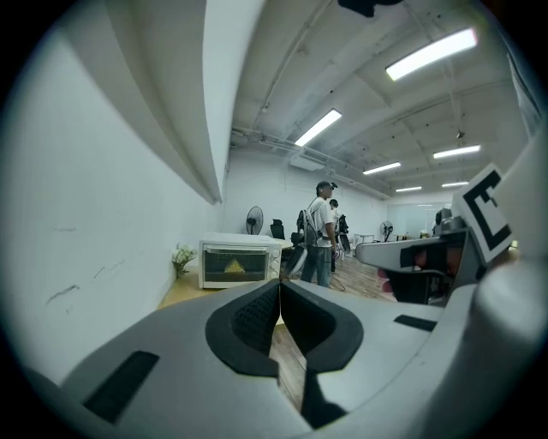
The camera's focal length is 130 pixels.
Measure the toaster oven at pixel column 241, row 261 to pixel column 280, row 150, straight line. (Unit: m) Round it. 3.7
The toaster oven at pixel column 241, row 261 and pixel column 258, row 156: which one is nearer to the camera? toaster oven at pixel column 241, row 261
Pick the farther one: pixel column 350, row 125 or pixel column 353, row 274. pixel column 353, row 274
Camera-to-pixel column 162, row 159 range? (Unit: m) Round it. 0.4
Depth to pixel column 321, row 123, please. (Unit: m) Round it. 1.9
